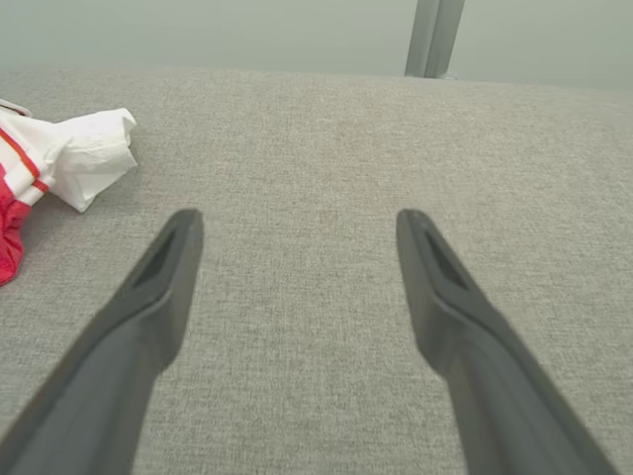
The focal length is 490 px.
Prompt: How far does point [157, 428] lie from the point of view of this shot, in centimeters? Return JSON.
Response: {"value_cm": 18}

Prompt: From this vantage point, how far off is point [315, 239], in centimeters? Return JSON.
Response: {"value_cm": 25}

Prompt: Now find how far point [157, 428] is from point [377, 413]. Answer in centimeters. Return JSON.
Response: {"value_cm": 8}

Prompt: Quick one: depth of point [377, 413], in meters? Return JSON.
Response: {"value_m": 0.19}

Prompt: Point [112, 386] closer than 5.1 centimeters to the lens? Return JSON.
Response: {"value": false}

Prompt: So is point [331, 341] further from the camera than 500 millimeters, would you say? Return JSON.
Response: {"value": false}

